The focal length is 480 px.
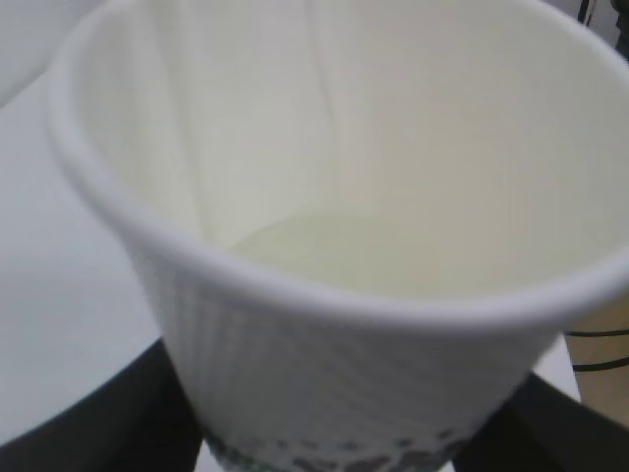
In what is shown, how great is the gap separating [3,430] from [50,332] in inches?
2.65

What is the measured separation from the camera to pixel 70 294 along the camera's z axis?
35.4 cm

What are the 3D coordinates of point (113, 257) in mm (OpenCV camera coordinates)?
(-157, 29, 380)

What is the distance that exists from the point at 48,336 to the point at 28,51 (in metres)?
0.441

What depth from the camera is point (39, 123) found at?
0.540 meters

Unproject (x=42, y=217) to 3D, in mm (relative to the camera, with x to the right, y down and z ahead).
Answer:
(-233, -2, 419)

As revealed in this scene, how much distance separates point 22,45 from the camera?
59.7cm

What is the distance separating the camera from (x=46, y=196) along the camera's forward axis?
0.442 metres

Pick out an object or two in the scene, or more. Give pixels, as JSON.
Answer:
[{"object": "cup", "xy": [296, 365]}, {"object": "shallow pool lies", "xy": [324, 247]}]

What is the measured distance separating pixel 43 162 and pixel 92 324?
22.9 cm

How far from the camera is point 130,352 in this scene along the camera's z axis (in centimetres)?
31.3

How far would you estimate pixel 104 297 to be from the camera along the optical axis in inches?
13.78

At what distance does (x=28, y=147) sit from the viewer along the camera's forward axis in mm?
503

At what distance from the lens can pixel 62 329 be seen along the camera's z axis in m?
0.330

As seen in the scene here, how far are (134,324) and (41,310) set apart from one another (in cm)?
7.1
